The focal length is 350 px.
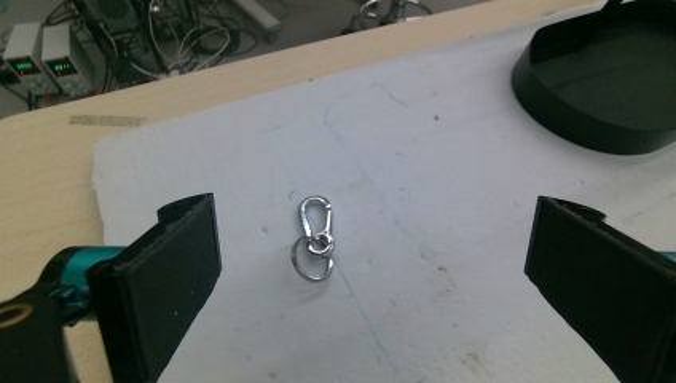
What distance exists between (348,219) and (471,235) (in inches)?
3.46

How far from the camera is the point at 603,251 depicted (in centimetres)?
7.2

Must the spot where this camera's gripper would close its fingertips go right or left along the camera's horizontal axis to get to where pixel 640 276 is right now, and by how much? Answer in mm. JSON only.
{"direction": "right", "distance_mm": 47}

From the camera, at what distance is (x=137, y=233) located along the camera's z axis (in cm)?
23.5

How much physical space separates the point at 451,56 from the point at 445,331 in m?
0.289

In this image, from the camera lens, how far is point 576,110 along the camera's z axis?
0.936 ft

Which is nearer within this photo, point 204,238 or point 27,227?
point 204,238

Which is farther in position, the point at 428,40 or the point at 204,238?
the point at 428,40

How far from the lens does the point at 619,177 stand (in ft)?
0.929

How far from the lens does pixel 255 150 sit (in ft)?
0.928

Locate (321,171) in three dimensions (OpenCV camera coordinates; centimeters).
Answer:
(-1.4, -1.6, 27.3)

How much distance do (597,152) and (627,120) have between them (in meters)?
0.064

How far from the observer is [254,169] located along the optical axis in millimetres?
271

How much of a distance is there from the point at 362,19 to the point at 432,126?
1.588 metres

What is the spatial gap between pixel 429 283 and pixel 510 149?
0.490 feet

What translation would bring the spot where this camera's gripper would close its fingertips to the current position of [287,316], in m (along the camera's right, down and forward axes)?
(-0.040, 0.068, 0.094)

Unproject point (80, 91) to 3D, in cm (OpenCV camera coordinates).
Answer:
(-98.0, -37.9, 130.4)

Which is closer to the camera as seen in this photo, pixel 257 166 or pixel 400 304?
pixel 400 304

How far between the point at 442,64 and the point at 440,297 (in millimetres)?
251

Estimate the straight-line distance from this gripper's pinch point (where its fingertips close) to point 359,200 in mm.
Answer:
145

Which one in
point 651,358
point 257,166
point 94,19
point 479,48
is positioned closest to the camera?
point 651,358

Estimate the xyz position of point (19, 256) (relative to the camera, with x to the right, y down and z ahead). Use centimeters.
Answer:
(-21.7, 4.4, 23.4)

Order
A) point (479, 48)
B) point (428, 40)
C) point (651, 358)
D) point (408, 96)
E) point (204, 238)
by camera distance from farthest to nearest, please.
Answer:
point (428, 40) → point (479, 48) → point (408, 96) → point (204, 238) → point (651, 358)

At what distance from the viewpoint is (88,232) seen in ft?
0.801

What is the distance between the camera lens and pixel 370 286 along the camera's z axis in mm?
221

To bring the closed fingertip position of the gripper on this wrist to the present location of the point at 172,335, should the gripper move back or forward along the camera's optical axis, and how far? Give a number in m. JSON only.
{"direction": "back", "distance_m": 0.044}

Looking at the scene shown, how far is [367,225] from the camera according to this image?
0.808ft
